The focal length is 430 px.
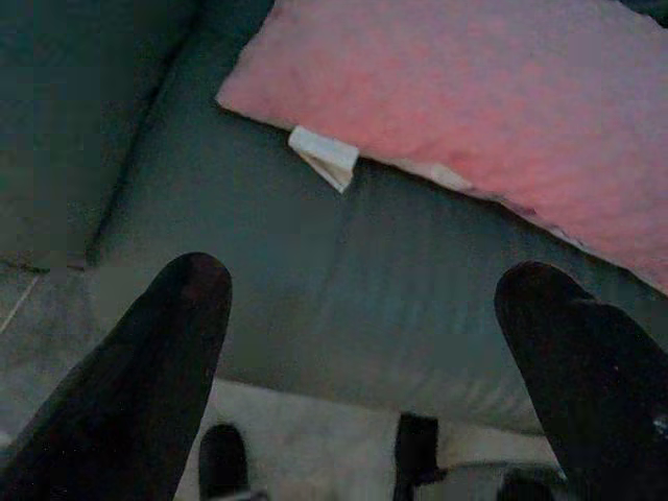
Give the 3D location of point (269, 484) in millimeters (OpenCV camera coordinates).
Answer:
(-102, 352, 638)

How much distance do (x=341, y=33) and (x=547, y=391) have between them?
0.26 m

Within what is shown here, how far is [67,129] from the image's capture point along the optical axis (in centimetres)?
20.5

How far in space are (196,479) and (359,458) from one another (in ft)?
0.82

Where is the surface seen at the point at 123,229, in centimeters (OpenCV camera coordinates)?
(-13.2, -1.5, 25.9)

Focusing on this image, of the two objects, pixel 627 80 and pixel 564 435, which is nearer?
pixel 564 435

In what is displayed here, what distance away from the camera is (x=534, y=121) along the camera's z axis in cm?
27.8

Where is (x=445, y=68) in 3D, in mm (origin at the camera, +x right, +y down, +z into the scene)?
(70, -120, 273)

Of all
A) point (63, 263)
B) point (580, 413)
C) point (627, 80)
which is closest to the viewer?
point (580, 413)

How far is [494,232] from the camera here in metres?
0.32

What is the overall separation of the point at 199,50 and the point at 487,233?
24.9 cm

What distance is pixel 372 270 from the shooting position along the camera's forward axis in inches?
11.43

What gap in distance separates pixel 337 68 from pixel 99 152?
150mm

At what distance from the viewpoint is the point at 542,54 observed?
28.9 cm

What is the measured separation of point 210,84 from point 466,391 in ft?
0.95

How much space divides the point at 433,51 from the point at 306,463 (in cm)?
60.8

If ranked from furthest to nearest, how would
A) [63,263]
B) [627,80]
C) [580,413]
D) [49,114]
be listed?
[627,80], [63,263], [49,114], [580,413]

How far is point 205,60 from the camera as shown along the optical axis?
297mm

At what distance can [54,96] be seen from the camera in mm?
196

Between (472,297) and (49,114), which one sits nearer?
(49,114)

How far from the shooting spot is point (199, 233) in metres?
0.27

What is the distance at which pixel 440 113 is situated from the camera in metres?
0.27
